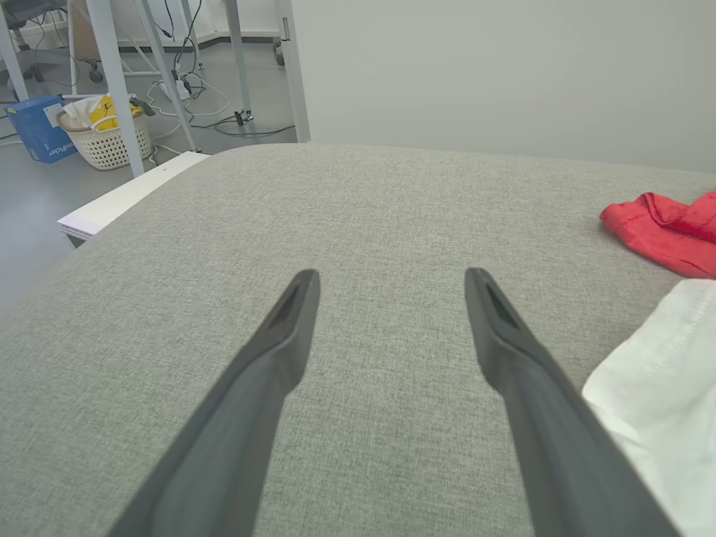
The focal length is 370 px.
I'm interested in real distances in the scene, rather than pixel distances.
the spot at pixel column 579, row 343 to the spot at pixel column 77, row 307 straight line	32 centimetres.
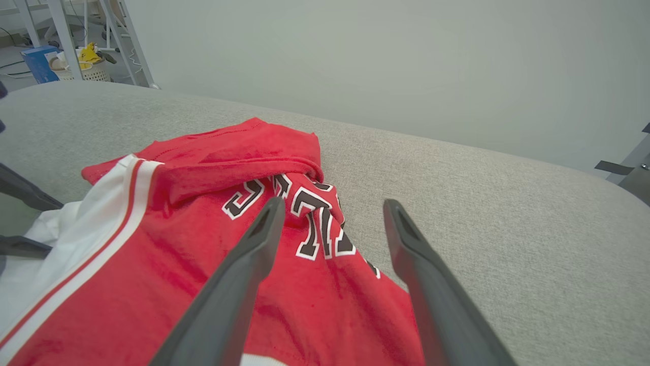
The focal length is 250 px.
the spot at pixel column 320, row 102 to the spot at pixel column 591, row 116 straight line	53 centimetres.
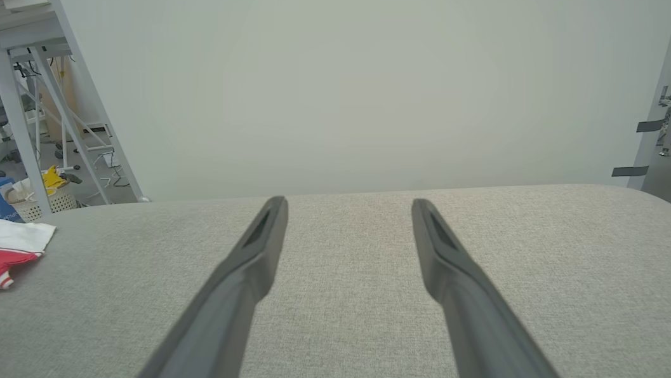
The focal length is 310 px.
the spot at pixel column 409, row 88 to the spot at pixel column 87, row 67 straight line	75 centimetres.
